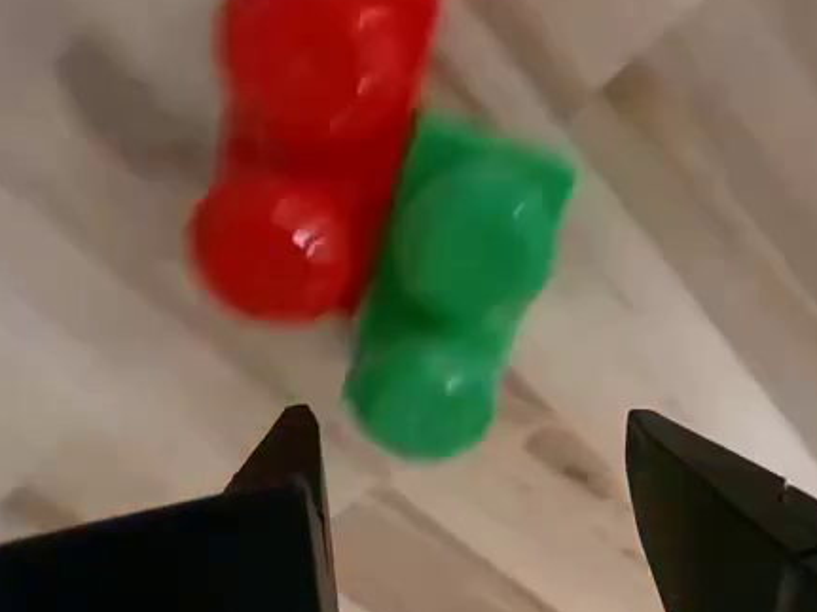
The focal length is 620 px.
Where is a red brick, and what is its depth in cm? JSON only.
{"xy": [308, 158], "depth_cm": 9.7}
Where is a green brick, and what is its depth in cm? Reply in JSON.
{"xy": [444, 302], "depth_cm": 10.2}
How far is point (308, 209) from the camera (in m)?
0.099
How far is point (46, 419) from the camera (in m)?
0.154
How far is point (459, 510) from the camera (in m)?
0.173
